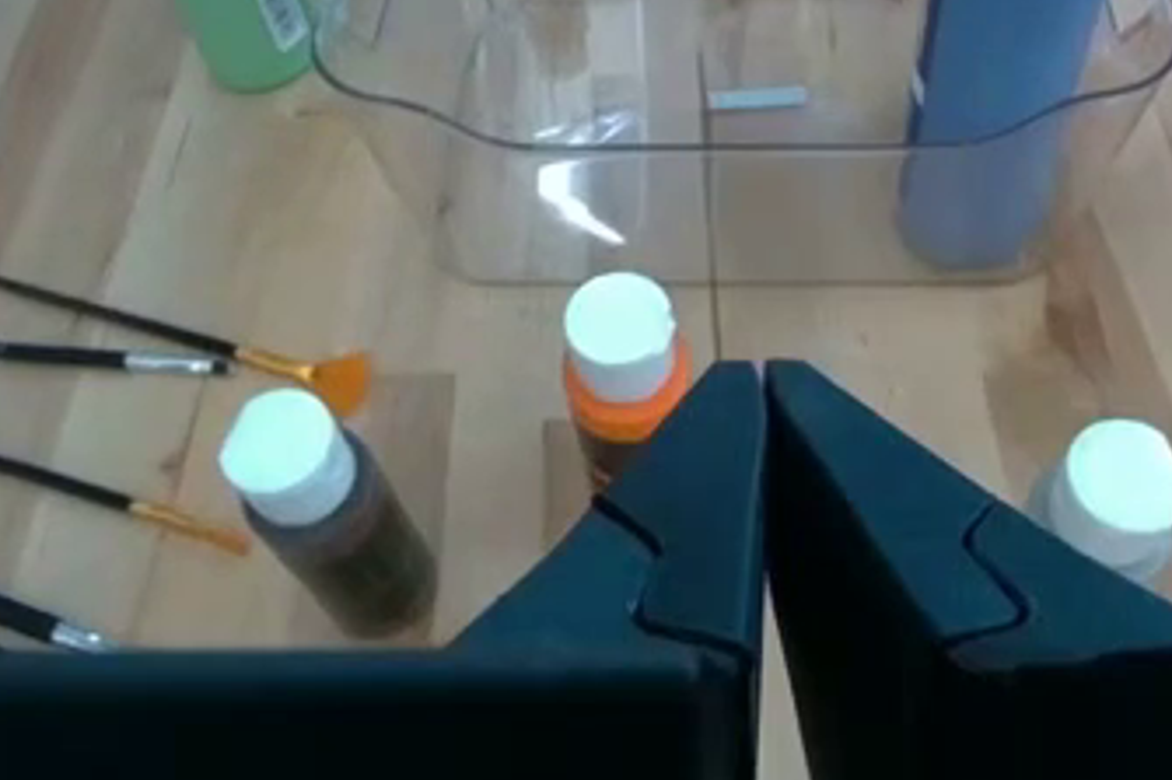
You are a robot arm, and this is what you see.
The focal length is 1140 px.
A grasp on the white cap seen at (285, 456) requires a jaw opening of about 3 cm.
